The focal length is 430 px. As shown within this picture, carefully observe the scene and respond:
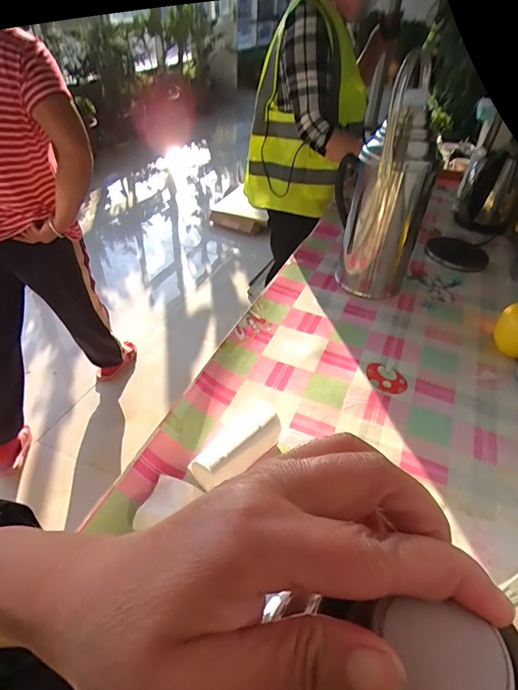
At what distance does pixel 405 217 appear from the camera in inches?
33.46

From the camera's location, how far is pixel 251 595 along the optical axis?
11.9cm

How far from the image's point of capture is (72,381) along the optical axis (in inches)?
74.56

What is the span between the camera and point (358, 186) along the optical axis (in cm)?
84.9

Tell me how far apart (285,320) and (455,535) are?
47.1 cm

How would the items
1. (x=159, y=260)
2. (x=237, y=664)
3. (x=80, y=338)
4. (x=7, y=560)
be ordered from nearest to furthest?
(x=237, y=664)
(x=7, y=560)
(x=80, y=338)
(x=159, y=260)

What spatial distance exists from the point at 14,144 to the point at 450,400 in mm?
1136

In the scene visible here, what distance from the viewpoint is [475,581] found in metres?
0.127

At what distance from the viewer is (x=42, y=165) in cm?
111.2

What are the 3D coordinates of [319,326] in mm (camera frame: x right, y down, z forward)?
(120, -36, 847)

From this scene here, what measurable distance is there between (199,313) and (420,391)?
163.9 centimetres

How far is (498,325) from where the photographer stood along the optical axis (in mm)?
817

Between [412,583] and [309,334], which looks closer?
[412,583]

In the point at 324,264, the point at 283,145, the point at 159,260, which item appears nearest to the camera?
the point at 324,264

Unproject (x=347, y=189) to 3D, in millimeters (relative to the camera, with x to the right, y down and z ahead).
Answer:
(185, -324, 888)

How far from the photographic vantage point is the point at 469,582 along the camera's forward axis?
0.126 metres

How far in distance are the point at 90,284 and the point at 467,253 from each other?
3.804ft

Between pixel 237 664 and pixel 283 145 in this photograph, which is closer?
pixel 237 664

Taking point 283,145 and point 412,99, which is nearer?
point 412,99

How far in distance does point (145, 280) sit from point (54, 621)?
2.439 m

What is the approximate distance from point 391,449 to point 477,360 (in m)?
0.297

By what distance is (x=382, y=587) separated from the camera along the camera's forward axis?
123mm

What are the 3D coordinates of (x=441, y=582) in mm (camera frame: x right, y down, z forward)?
(54, 70, 125)
